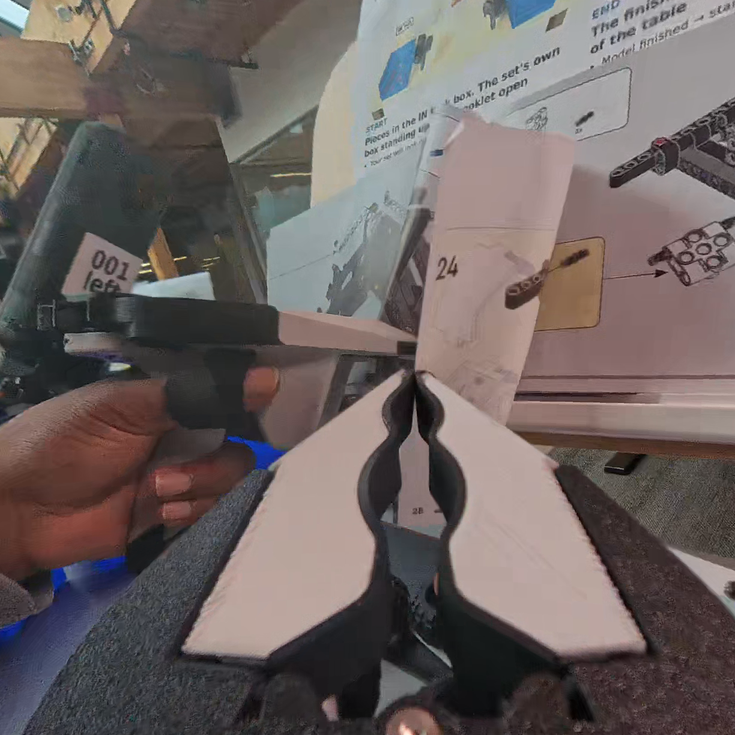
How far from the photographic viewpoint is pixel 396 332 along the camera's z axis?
0.22m

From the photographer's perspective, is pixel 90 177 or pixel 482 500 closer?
pixel 482 500

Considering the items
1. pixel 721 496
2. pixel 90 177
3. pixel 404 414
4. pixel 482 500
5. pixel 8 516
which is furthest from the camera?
pixel 721 496

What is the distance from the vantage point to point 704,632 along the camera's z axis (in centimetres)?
5.8

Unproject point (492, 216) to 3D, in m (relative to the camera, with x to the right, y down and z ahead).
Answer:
(0.034, -0.039, 0.131)

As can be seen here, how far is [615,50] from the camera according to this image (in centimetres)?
19.4

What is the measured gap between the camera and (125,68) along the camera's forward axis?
5478 mm

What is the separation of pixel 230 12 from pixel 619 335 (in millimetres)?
6054

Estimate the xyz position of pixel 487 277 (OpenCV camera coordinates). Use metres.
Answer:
(0.035, -0.025, 0.138)

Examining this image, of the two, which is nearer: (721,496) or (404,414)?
(404,414)

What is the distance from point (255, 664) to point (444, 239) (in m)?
0.11

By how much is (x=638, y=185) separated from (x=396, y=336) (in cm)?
10.8

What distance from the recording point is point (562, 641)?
58 millimetres

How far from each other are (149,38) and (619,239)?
6.18 metres

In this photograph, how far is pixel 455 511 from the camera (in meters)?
0.09

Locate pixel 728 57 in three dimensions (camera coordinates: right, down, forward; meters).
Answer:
(0.120, -0.101, 0.160)

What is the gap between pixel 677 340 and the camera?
0.16 m

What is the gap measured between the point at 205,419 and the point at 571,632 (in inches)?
6.85

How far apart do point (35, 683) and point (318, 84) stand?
527.0cm

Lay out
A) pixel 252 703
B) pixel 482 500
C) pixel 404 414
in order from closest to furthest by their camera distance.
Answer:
1. pixel 252 703
2. pixel 482 500
3. pixel 404 414

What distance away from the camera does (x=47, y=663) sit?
39.0 centimetres

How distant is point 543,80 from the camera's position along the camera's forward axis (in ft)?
0.71
